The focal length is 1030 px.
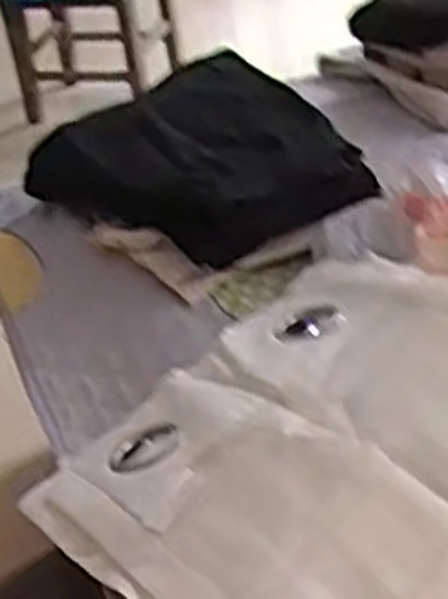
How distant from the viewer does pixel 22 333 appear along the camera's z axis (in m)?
1.09

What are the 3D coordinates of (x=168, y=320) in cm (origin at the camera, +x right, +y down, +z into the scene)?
(-5.3, 2.0, 98.0)

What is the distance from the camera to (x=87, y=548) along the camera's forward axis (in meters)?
0.65

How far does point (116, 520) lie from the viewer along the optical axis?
65.4 cm

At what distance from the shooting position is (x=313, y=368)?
725mm

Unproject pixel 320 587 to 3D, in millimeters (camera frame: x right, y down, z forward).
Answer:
(53, 157, 554)

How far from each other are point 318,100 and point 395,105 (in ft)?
0.39

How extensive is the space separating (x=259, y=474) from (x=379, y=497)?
0.08 meters

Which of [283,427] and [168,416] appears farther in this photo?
[168,416]

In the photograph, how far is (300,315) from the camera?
819 millimetres

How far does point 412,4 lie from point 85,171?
44.2cm

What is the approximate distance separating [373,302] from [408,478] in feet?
0.74

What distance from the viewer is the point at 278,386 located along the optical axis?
713 mm

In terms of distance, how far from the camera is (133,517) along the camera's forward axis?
650mm

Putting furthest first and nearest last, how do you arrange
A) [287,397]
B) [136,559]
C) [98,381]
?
[98,381] → [287,397] → [136,559]

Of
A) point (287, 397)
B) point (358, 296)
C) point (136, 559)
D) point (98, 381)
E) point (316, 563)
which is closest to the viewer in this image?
point (316, 563)

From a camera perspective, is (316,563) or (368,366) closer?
(316,563)

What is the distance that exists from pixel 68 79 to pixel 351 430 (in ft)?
7.45

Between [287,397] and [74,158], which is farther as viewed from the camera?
[74,158]

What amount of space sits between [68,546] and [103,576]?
0.153ft

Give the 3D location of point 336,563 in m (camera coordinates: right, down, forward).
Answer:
(0.062, 0.146, 0.560)

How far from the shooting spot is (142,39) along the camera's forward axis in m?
2.56

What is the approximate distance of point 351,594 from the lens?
0.55 metres
